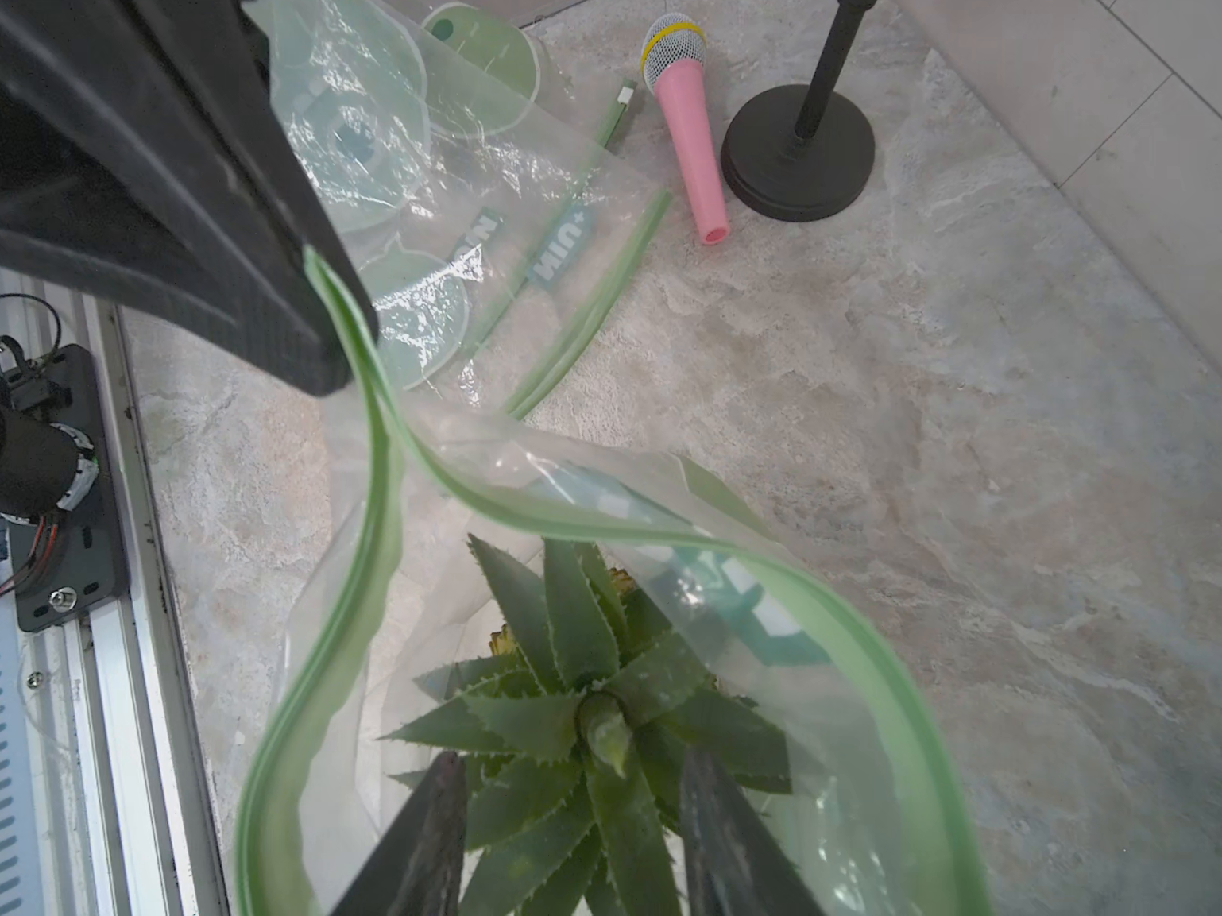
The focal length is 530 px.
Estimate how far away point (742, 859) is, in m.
0.07
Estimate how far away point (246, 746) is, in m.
0.34
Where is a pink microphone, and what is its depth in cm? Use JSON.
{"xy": [677, 44], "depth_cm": 42.8}
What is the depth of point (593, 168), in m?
0.43
